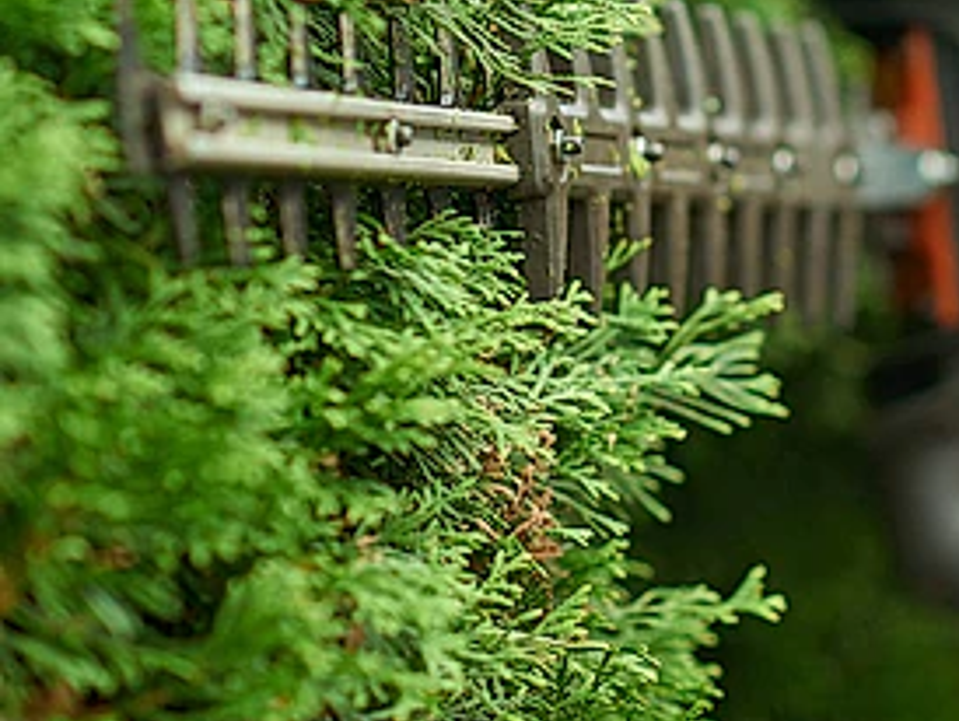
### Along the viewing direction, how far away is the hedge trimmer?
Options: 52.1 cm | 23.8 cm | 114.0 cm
114.0 cm

